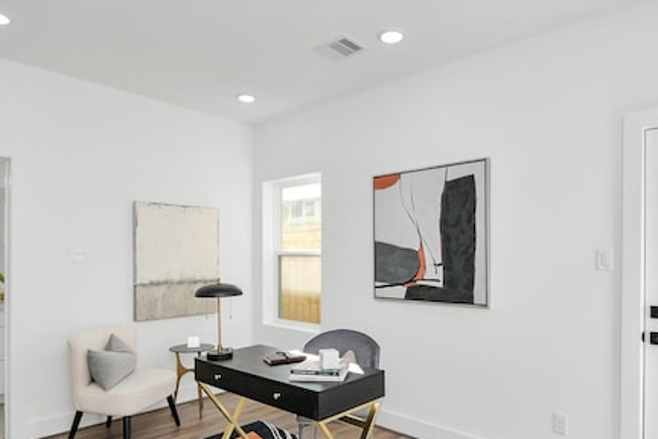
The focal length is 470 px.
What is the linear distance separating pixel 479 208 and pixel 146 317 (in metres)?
3.00

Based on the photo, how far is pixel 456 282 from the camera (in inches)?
129

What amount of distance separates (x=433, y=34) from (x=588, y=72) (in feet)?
3.16

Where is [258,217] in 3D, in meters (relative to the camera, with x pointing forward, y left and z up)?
(5.05, 0.74, 0.01)

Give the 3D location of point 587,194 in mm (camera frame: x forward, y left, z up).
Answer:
(2734, -1539, 144)

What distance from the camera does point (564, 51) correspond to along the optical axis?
2900mm

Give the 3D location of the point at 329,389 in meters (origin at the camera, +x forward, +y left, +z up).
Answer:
(2.12, -0.01, -0.79)

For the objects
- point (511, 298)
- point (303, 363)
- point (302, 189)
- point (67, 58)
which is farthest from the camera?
point (302, 189)

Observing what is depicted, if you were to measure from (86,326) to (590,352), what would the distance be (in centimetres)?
375

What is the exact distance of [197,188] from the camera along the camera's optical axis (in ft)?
15.4

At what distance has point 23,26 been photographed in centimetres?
310

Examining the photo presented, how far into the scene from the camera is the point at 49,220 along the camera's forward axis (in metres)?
3.77

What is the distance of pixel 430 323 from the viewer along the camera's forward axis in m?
3.44

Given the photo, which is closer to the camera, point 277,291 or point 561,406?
point 561,406

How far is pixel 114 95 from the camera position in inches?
165

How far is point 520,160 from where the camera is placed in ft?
10.00

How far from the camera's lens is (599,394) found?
8.47ft

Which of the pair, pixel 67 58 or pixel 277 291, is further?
pixel 277 291

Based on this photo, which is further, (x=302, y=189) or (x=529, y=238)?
(x=302, y=189)

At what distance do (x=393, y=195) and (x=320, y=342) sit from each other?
4.38ft

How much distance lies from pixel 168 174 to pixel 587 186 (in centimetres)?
350

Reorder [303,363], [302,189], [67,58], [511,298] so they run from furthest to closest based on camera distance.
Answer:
[302,189] > [67,58] > [511,298] > [303,363]

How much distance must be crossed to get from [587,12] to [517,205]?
1159mm
